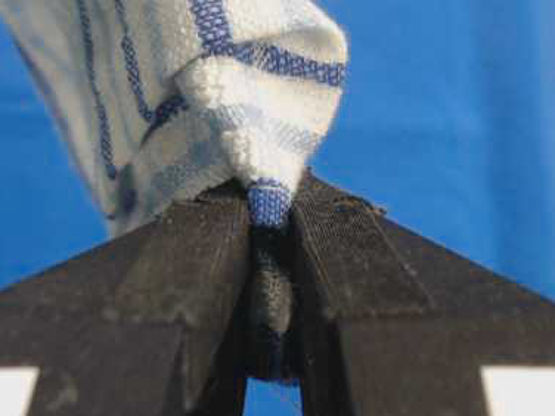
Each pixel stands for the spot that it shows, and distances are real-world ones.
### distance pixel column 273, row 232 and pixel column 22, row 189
37.8 cm

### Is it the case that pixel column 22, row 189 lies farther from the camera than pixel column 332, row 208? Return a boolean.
True

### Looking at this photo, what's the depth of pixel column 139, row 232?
12.3 cm

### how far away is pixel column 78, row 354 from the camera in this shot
8.9 cm

